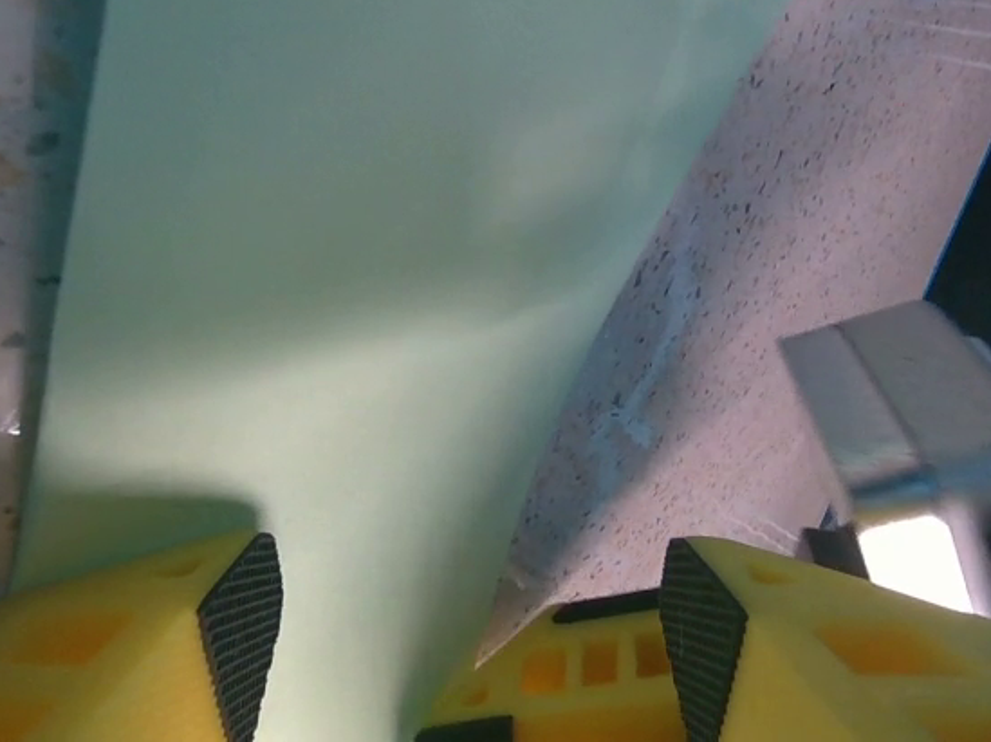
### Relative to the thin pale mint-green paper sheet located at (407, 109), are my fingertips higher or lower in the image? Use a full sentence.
In the image, the fingertips appear lower than the thin pale mint-green paper sheet located at (407, 109).

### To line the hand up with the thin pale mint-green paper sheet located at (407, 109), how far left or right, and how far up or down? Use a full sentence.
In the wrist camera view, aligning the jaws with the thin pale mint-green paper sheet located at (407, 109) takes a move of 0.3 inches left and 2.2 inches up.

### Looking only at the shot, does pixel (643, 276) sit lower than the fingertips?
No.

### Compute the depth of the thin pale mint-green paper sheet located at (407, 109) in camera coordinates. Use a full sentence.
The z-distance from the camera to the thin pale mint-green paper sheet located at (407, 109) is 3.3 inches.

